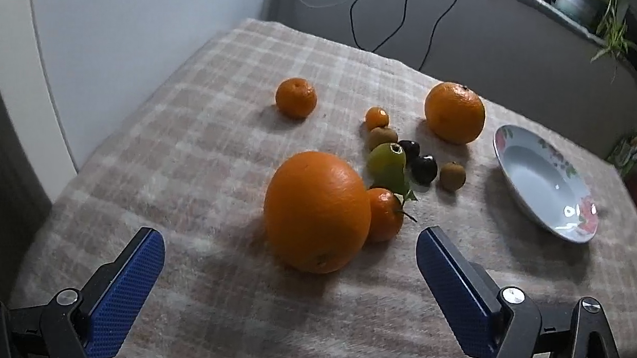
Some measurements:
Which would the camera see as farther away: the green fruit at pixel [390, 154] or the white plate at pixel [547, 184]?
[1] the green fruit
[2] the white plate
2
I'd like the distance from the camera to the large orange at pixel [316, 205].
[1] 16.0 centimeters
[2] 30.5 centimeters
1
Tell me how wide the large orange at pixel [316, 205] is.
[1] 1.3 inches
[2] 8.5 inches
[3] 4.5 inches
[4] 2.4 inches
4
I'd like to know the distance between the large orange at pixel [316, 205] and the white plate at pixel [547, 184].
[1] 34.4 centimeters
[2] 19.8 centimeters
1
